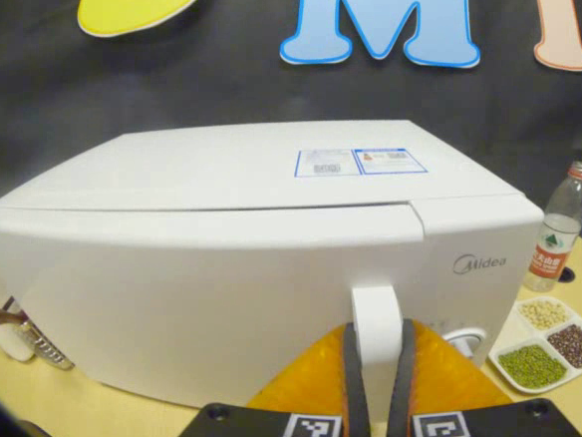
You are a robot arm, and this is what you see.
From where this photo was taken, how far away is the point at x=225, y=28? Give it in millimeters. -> Maybe 422 millimeters.
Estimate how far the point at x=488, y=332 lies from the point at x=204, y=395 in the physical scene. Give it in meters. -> Estimated: 0.228 meters.
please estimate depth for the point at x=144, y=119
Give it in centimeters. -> I'd estimate 47.4 centimeters.
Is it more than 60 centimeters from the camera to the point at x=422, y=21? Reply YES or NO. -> NO
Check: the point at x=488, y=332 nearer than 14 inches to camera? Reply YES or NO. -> YES
